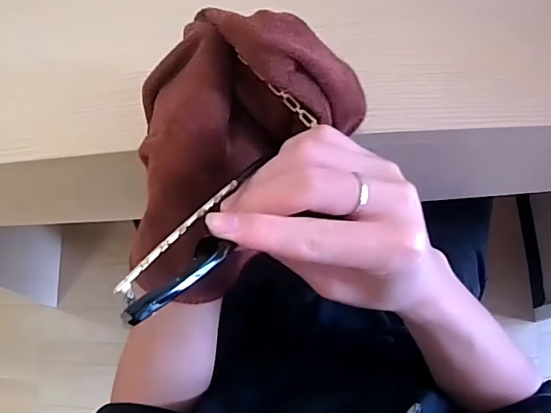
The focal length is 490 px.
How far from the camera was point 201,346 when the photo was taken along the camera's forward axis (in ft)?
1.13

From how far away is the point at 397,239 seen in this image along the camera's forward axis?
0.662 feet

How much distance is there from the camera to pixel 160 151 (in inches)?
10.66

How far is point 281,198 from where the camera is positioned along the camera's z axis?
0.21 meters

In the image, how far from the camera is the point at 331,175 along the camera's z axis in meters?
0.21

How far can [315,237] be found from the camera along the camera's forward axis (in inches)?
7.80

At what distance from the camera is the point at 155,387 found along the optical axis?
34.4 centimetres

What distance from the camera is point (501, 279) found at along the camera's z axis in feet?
3.52

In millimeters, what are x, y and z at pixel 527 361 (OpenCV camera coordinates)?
(207, 122, 345)

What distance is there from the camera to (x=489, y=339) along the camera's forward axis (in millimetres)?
316
